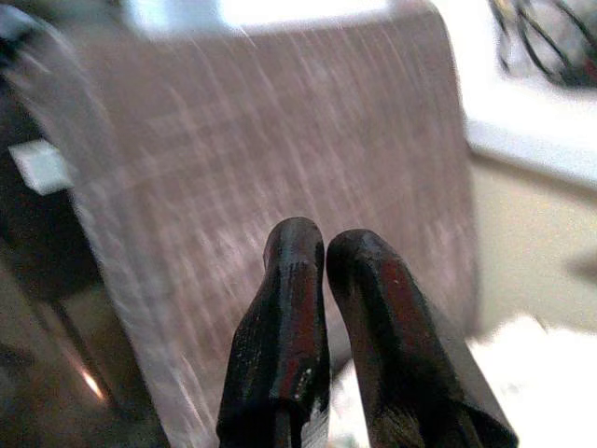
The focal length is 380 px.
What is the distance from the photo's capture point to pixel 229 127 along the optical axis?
0.249 metres

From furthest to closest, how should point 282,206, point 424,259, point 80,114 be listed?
1. point 424,259
2. point 282,206
3. point 80,114

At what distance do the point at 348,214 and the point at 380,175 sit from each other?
0.148ft

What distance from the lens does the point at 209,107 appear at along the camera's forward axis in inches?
9.47

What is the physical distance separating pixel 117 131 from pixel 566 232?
0.372 meters

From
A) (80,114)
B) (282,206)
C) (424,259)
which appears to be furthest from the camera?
(424,259)

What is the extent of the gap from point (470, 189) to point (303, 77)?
211mm

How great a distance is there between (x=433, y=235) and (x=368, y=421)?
1.052ft

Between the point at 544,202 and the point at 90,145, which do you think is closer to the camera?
the point at 90,145

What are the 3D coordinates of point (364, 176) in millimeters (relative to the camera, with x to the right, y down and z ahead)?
(54, -36, 314)

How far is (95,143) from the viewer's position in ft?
0.652

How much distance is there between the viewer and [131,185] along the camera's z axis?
0.212 m

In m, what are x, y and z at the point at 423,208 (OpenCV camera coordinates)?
(0.117, -0.010, 0.352)

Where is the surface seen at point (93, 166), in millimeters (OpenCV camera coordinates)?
(-109, -28, 199)

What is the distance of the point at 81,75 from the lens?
19.6 centimetres

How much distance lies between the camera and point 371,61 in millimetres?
309

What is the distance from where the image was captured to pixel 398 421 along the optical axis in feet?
0.197

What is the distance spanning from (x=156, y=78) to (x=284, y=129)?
0.092 meters

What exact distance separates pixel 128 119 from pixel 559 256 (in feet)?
1.240

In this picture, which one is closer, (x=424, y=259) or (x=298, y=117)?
(x=298, y=117)

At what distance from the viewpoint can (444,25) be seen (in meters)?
0.344

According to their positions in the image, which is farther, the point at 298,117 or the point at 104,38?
the point at 298,117

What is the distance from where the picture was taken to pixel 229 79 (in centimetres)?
25.0
